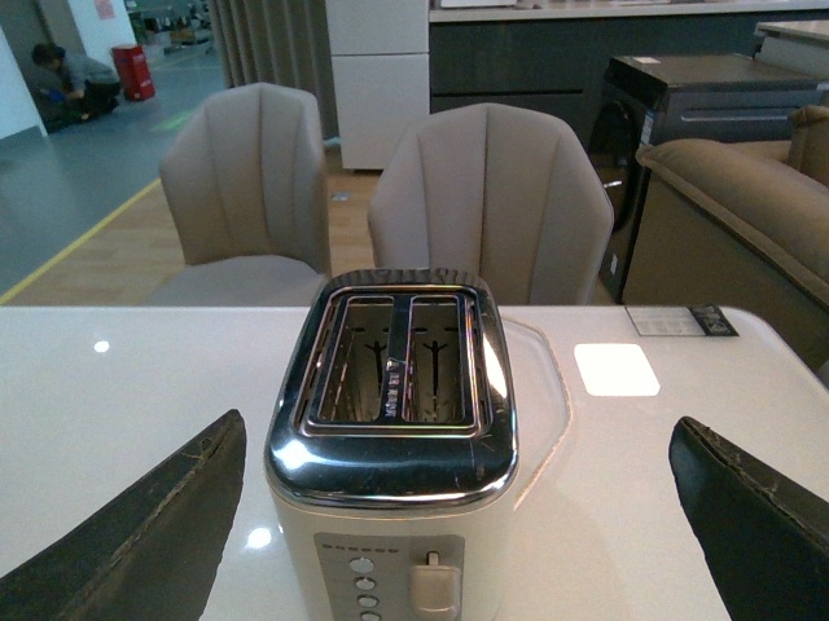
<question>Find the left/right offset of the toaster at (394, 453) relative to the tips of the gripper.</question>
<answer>left 20mm</answer>
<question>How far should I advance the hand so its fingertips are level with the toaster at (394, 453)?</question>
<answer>~135mm</answer>
